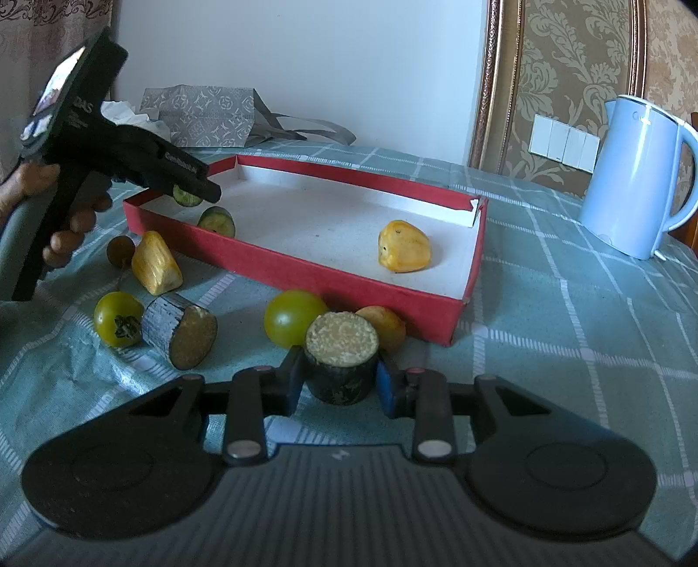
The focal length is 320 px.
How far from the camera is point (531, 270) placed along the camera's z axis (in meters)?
0.274

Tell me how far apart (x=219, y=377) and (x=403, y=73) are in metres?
0.775

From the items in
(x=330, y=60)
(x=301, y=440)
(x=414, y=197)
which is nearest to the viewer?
(x=301, y=440)

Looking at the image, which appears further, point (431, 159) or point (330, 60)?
point (330, 60)

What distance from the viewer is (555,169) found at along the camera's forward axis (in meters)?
0.589

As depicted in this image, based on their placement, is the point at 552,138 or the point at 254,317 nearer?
the point at 254,317

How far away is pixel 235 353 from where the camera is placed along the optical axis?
0.574 feet

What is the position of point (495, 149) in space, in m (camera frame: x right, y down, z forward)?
(0.338, -0.280, 0.612)

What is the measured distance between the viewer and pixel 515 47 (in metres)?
0.476

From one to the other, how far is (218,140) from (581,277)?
0.615 metres

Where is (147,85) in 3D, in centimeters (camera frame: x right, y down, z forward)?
(-68.0, -67.9, 84.8)

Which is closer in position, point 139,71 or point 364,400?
point 364,400

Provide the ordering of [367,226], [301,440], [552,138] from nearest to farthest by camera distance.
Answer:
[301,440], [367,226], [552,138]

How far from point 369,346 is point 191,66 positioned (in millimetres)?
1063

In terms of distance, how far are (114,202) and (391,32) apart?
0.701m

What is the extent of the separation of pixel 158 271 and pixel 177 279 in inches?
0.63

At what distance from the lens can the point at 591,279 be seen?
10.62 inches

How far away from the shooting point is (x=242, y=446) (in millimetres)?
58

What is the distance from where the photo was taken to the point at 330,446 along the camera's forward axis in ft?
0.190

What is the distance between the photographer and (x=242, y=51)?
2.385ft

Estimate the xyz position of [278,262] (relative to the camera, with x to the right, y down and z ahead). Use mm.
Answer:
(-39, -10, 207)

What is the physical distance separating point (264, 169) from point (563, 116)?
636mm

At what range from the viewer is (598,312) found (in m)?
0.223
